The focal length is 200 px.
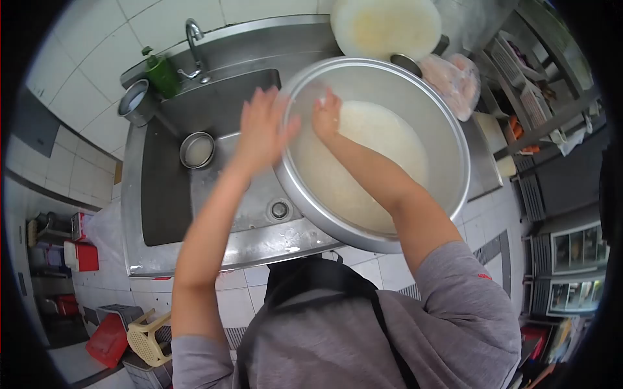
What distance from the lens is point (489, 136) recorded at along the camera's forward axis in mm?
620

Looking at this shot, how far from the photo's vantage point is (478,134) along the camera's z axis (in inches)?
22.65

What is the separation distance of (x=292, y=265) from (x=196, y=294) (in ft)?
0.82

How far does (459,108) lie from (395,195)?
0.59 metres

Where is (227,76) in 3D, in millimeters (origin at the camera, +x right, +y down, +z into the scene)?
(-296, -419, 569)

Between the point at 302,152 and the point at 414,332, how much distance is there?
421mm

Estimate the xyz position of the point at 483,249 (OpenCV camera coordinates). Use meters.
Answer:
(1.622, 0.516, 1.315)

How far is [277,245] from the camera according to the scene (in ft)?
1.49

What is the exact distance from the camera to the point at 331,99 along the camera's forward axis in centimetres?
42.1

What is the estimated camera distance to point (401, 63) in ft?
1.65

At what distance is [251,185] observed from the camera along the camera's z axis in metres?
0.79

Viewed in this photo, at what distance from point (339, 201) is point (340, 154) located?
0.418 feet

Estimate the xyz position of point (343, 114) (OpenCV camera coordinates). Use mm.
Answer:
(89, -226, 522)

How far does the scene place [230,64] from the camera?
55.4 centimetres

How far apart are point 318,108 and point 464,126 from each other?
61.0 centimetres

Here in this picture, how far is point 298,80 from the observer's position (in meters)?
0.36

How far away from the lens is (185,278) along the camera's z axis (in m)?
0.21
